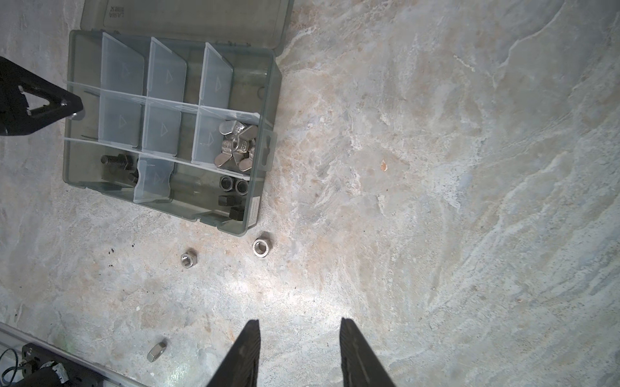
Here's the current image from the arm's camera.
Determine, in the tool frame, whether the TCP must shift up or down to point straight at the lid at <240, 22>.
Up.
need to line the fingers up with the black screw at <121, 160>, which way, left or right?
Left.
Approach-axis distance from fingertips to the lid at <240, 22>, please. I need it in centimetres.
29.7 centimetres.
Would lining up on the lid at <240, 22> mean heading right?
No.
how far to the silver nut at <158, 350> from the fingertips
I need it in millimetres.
379 millimetres.
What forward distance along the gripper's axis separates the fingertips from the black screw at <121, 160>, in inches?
10.7 inches.
